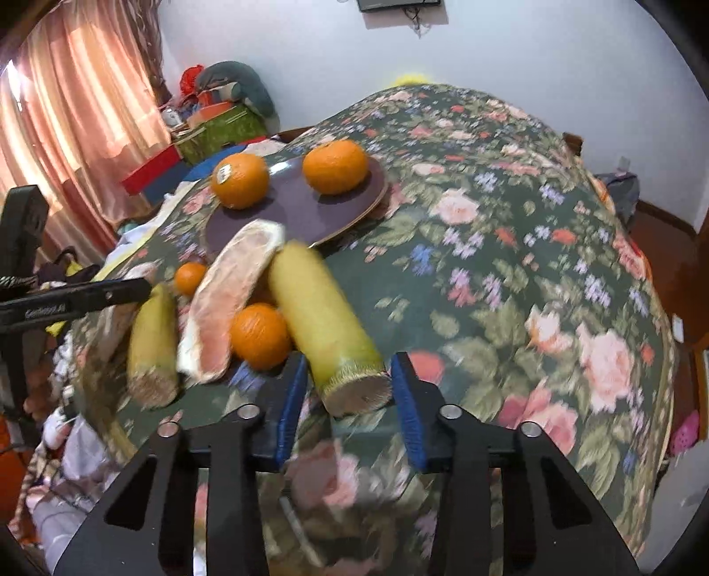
Query: How far off is the point at (173, 460) from whoever took this picture? In millimetres, please.
Result: 51
Query: I'd like the distance from the camera to the point at (326, 254). In millimetres, please.
Result: 204
Query: Could you tell me how far apart the point at (281, 109) and the point at (173, 460) really are? In millimetres, please.
Result: 1890
Query: 1000 millimeters — is the point at (281, 109) closer than that to the camera? Answer yes or no.
Result: no
